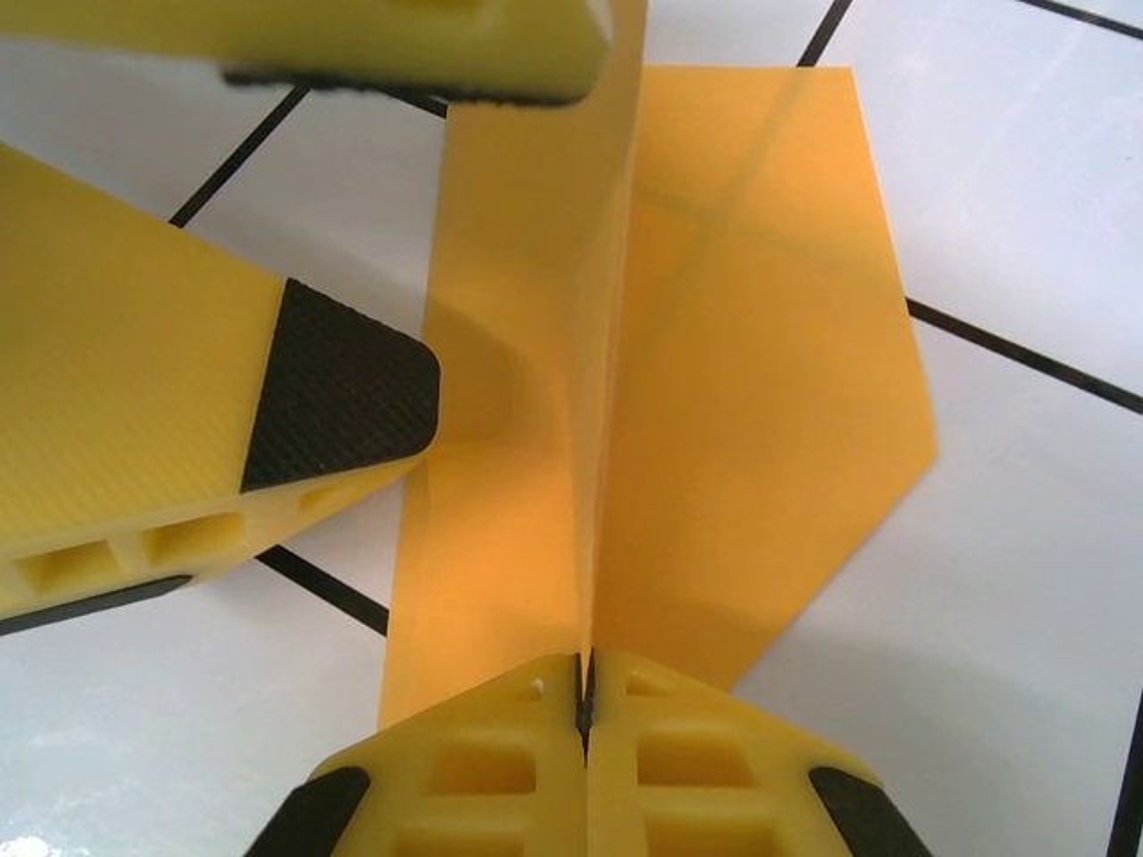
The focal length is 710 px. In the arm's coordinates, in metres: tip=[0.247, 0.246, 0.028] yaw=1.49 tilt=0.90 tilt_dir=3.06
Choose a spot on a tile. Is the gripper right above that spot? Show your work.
Tile: at (967, 656)
Spot straight below the gripper: (586, 707)
Error right in the picture ≈ 0.062 m
Error up in the picture ≈ 0.007 m
Picture right, in the arm's axes = (cos(yaw), sin(yaw)) = (cos(1.49), sin(1.49)) = (0.081, 0.997)
Picture up, in the arm's axes = (-sin(yaw), cos(yaw)) = (-0.997, 0.081)
Move = error right × picture right + error up × picture up = 0.062 × (0.081, 0.997) + 0.007 × (-0.997, 0.081) = (-0.002, 0.062) m
Target = tip + move = (0.247, 0.246) + (-0.002, 0.062) = (0.245, 0.308) m
Length of the move = √((-0.002)² + 0.062²) = 0.062 m
Lined up (within 0.02 m)? 0.062 ≥ 0.02, so no
